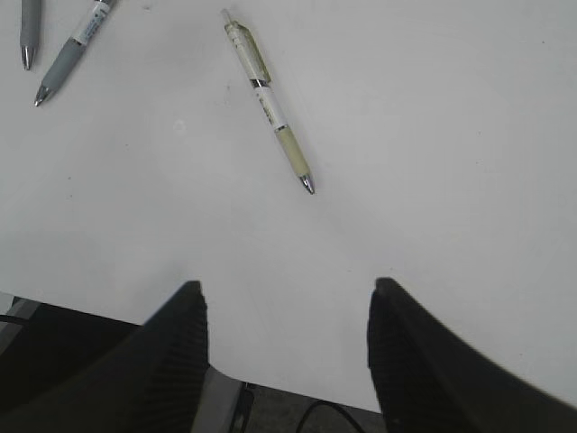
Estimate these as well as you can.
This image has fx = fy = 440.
Are the camera and the cream pen near column 269, row 99 separated by more than 810 millimeters? Write 1 for yes and 0 for no.
0
What distance is the point at column 339, row 127 from the camera at?
Around 338 millimeters.
distance the point at column 339, row 201 and the cream pen near column 269, row 99
Around 94 millimeters.
What distance is the point at column 238, row 187 from the camera at?
Around 339 millimeters.
How far off is the point at column 119, row 195 from whoever took this picture?
Around 338 millimeters.
Depth to the point at column 78, row 54, please.
Around 326 millimeters.
I need to know if the point at column 450, row 130 is closer than 800 millimeters to the camera. Write 1 for yes and 0 for no.
1
